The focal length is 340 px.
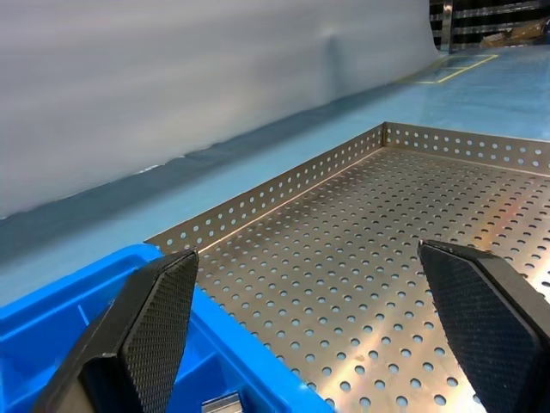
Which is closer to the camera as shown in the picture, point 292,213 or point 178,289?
point 178,289

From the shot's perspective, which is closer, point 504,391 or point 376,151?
point 504,391

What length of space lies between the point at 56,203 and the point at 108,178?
4.98 inches

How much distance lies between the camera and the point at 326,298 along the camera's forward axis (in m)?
0.295

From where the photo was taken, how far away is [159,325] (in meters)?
0.074

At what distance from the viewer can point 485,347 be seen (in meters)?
0.074

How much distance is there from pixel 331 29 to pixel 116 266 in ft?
2.812

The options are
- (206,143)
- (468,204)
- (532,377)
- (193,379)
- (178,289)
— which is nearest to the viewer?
(532,377)

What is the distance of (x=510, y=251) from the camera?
1.014 ft

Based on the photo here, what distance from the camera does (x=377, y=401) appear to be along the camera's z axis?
0.209 m

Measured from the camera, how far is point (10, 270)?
396 mm

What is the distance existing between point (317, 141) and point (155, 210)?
1.027ft

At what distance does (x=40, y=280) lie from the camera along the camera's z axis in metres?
0.372

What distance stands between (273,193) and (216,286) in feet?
0.504

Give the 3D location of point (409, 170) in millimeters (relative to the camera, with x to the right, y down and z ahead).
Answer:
(187, -51, 473)

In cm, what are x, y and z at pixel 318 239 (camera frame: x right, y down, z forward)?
(4.6, 3.5, 36.8)

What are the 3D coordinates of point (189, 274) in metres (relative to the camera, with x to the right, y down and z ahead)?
(-0.024, 0.019, 0.096)

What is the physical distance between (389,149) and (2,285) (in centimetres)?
55.2

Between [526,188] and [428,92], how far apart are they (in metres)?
0.508

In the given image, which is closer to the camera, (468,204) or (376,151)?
(468,204)

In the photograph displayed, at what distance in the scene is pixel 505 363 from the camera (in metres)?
0.068

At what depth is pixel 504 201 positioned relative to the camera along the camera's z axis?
36.9cm

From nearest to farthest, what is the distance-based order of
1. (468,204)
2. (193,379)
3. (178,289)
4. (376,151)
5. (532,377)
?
(532,377)
(178,289)
(193,379)
(468,204)
(376,151)
